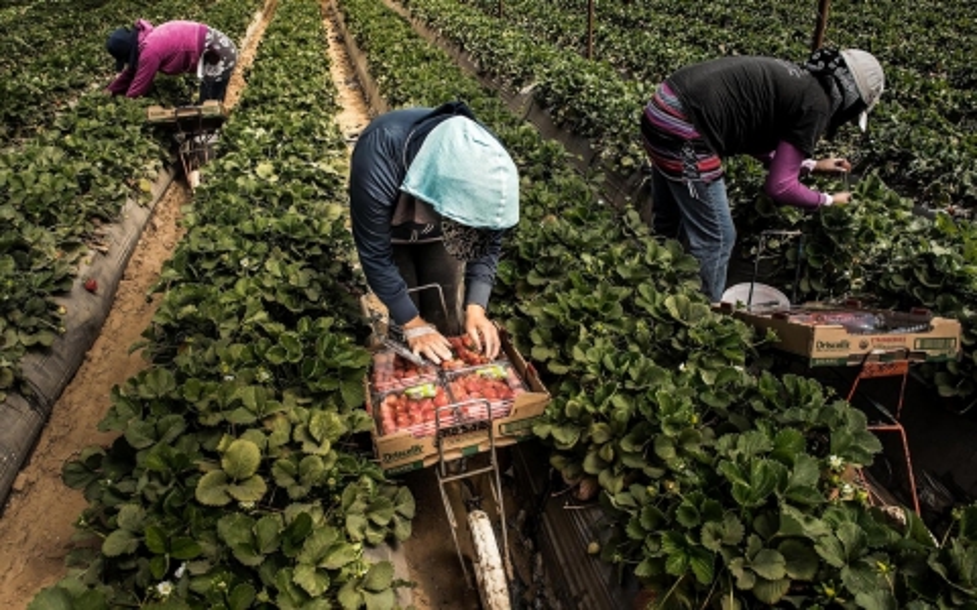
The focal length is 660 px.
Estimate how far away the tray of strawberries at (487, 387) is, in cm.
306.2
